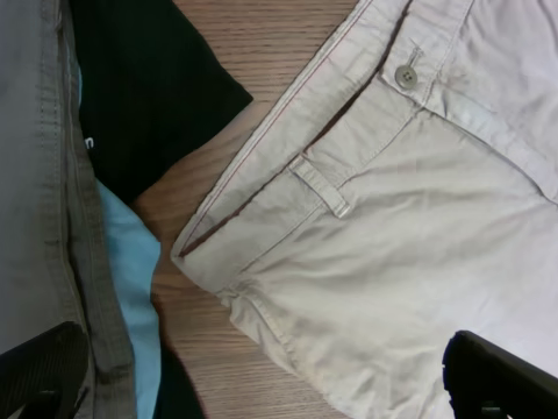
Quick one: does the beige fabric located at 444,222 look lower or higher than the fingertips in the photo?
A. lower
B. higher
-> B. higher
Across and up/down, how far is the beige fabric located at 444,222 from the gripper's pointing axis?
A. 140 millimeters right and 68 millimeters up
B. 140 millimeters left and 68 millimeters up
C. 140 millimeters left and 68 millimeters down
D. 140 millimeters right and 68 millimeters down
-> D. 140 millimeters right and 68 millimeters down
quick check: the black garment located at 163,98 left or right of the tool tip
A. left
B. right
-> A. left
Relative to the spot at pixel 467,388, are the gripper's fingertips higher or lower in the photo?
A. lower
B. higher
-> B. higher
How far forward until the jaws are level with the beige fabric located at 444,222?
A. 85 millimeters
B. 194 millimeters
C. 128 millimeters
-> B. 194 millimeters
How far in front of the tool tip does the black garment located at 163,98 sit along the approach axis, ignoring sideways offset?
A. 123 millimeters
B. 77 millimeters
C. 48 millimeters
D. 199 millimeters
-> D. 199 millimeters
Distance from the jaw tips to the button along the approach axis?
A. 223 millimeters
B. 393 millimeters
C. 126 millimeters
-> A. 223 millimeters
